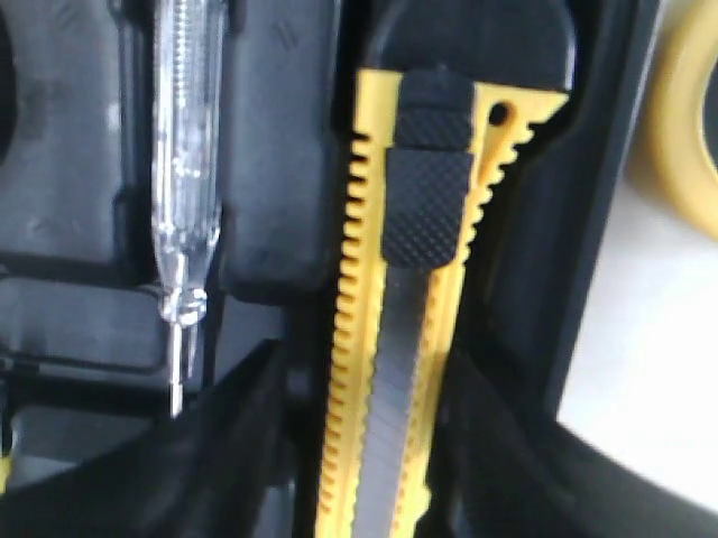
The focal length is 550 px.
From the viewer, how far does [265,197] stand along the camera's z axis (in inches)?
4.25

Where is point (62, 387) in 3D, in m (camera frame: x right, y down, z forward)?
(-0.072, 0.034, 0.136)

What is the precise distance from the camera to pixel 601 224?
0.105 metres

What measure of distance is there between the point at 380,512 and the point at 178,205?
8.1cm

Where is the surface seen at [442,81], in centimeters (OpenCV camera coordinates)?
(1.5, -2.9, 9.6)

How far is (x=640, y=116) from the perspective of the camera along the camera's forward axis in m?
0.111

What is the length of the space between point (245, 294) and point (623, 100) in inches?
3.21

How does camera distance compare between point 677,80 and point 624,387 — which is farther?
point 624,387

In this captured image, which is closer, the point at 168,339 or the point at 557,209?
the point at 557,209

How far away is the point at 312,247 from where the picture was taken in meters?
0.110

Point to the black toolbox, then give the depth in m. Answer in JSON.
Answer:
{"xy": [270, 168], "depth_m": 0.106}

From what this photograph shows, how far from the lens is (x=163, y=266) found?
0.116 meters

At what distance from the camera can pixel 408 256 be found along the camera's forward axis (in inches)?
4.11

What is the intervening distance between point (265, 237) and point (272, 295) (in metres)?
0.014

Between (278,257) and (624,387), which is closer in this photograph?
(278,257)

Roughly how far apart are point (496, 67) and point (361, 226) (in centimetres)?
3.7

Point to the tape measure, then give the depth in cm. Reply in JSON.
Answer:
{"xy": [690, 124], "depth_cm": 10.4}

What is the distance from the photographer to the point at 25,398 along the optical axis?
0.134 m

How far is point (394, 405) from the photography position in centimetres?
11.8

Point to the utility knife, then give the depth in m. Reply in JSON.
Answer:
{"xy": [426, 191], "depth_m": 0.100}
